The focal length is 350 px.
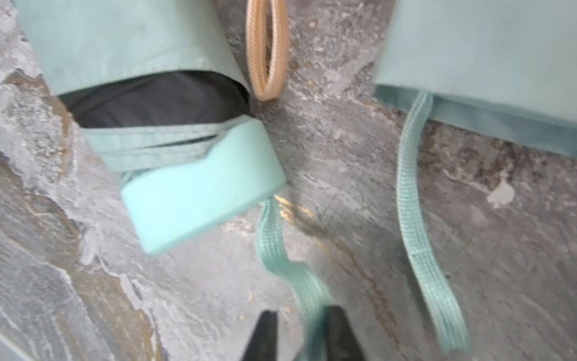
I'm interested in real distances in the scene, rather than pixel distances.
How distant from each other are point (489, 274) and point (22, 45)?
0.685 ft

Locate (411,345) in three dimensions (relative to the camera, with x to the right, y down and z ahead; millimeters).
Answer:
(41, 50, 123)

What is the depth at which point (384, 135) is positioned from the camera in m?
0.118

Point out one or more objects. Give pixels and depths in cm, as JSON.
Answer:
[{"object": "bare mint umbrella", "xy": [116, 0], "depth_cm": 9.9}, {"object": "marble table", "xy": [529, 255], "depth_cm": 10.9}]

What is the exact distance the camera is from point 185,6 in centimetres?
10.0

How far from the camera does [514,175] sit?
4.24 inches

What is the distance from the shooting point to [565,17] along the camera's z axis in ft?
0.202

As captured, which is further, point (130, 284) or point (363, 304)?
point (130, 284)

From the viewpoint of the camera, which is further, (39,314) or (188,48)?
(39,314)

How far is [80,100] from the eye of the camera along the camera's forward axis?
0.112 m

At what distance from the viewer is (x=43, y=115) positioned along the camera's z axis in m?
0.159

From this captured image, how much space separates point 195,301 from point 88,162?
71mm

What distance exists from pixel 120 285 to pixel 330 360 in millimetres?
108

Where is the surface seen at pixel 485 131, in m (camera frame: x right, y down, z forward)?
(0.063, -0.015, 0.108)

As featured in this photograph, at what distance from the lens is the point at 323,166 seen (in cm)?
12.5

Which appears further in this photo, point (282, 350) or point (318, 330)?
point (282, 350)

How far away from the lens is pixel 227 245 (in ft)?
0.456

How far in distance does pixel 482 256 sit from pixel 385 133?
1.88 inches
